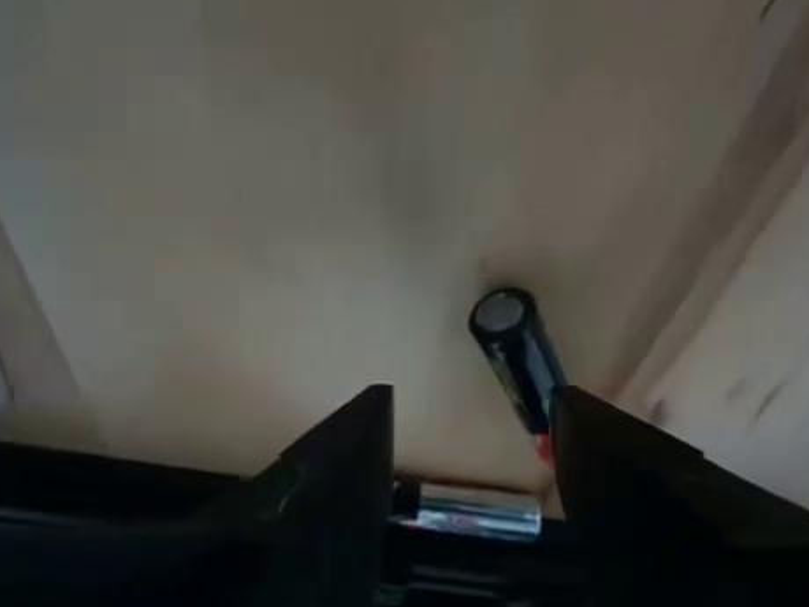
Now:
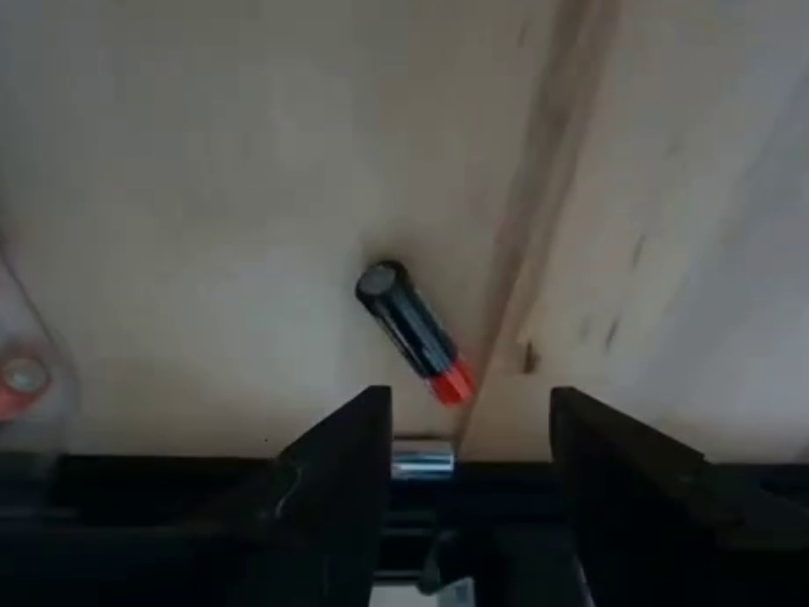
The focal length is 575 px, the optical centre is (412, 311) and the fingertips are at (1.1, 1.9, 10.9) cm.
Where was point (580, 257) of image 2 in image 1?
[756, 307]
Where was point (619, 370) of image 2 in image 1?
[764, 440]
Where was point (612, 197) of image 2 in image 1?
out of view
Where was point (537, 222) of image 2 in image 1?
[715, 257]
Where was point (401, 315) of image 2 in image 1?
[523, 363]
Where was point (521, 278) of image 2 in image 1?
[672, 325]
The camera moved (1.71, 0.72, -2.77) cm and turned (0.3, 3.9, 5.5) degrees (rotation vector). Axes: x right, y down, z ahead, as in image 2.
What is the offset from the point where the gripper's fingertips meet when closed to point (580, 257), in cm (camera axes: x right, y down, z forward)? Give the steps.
In image 1: (756, 307)
Lens distortion: small
Corrected for the turn = (756, 307) rotated by (-0.3, -3.9, -5.5) degrees = (703, 280)
Disparity in x = 703 - 580 = 123 px
Pixels from centre = 703 - 412 = 291 px
Depth = (focal length * move right - pixels from centre * move ahead) / disparity = (575 * 1.71 - 291 * (-2.77)) / 123 = (983.25 - (-806.07)) / 123 = 1789.32 / 123 = 14.5 cm
Right of the camera = (x - centre x) * depth / focal length = (580 - 412) * 14.5 / 575 = 4.2 cm
Down from the camera = (y - centre y) * depth / focal length = (257 - 311) * 14.5 / 575 = -1.4 cm
Offset = (right, down, depth) - fingertips = (4.2, -1.4, 14.5) - (1.1, 1.9, 10.9) = (3.1, -3.3, 3.6) cm
If I closed now, would that point be between the fingertips? no
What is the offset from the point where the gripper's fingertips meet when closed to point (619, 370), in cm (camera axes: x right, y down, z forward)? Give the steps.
In image 1: (764, 440)
Lens distortion: small
Corrected for the turn = (764, 440) rotated by (-0.3, -3.9, -5.5) degrees = (723, 407)
Disparity in x = 723 - 619 = 104 px
Pixels from centre = 723 - 412 = 311 px
Depth = (focal length * move right - pixels from centre * move ahead) / disparity = (575 * 1.71 - 311 * (-2.77)) / 104 = (983.25 - (-861.47)) / 104 = 1844.72 / 104 = 17.7 cm
Right of the camera = (x - centre x) * depth / focal length = (619 - 412) * 17.7 / 575 = 6.4 cm
Down from the camera = (y - centre y) * depth / focal length = (370 - 311) * 17.7 / 575 = 1.8 cm
Offset = (right, down, depth) - fingertips = (6.4, 1.8, 17.7) - (1.1, 1.9, 10.9) = (5.3, -0.1, 6.8) cm
If I closed now, would that point be between the fingertips? no
